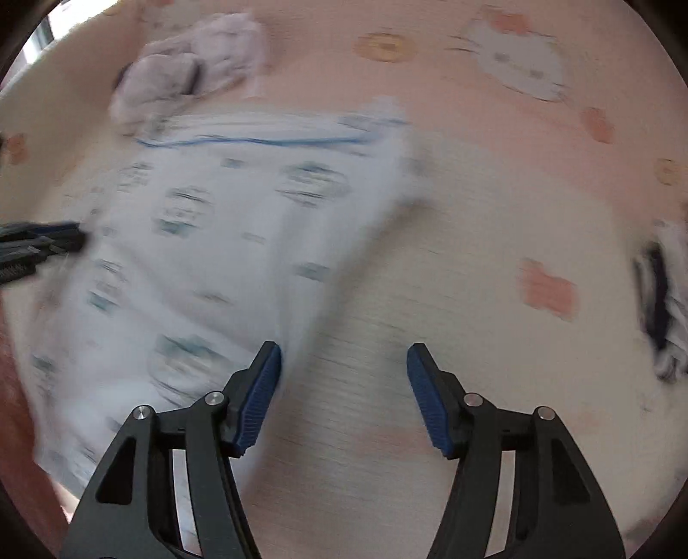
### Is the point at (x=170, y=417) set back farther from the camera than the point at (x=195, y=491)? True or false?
True

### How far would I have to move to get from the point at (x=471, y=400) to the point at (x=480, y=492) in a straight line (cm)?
That's roughly 4.1 centimeters.

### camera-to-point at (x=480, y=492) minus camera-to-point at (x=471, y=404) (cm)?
Looks like -3.6 centimeters.

